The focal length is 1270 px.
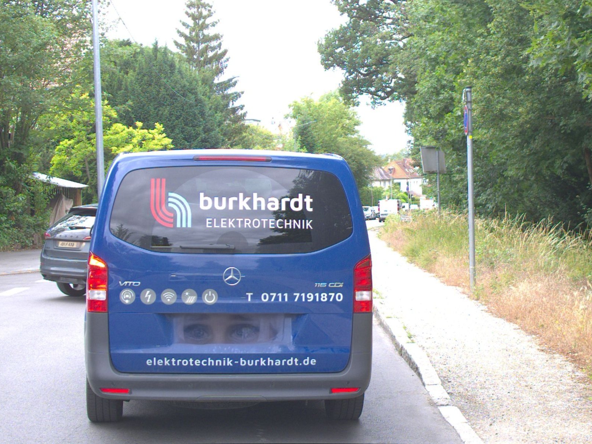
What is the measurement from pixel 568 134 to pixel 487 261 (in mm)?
4401

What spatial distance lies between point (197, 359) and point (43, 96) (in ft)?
78.3

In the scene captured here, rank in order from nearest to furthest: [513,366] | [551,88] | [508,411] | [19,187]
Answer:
[508,411]
[513,366]
[551,88]
[19,187]

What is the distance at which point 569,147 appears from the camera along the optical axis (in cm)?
2554

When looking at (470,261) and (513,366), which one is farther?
(470,261)

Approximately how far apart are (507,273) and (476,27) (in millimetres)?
8866

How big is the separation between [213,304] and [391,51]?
220ft

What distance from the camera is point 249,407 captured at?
24.8 ft

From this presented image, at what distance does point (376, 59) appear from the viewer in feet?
246

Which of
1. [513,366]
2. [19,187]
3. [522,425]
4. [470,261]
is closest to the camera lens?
[522,425]

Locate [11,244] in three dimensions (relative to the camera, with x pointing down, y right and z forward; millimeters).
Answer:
(580, -7271, 32301)

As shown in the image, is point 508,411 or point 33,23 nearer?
point 508,411

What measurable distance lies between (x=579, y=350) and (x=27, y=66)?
21.7 meters

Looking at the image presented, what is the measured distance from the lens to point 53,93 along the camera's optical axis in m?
34.1

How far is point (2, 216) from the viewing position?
32.7 m

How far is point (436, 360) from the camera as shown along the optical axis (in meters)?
11.2

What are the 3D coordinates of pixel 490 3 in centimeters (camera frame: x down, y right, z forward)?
(-430, 384, 2511)

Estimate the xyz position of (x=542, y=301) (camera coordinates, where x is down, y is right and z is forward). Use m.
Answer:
(0.87, 2.70, 13.93)

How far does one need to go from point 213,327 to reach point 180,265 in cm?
42

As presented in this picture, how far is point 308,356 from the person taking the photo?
7.66 meters

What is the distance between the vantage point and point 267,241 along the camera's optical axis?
25.1 ft

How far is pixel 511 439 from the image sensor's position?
8195mm
